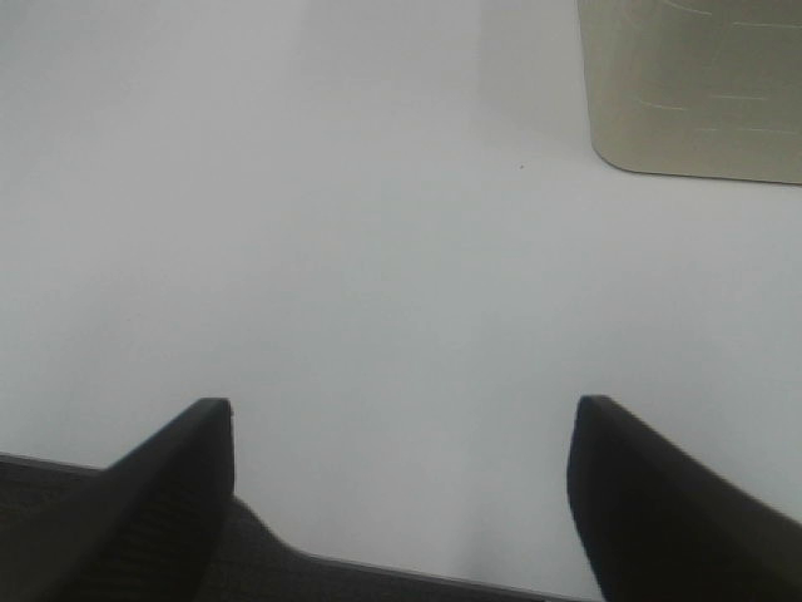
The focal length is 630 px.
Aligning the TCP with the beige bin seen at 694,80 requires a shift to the right.
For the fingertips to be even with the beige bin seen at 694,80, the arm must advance 29.1 centimetres.
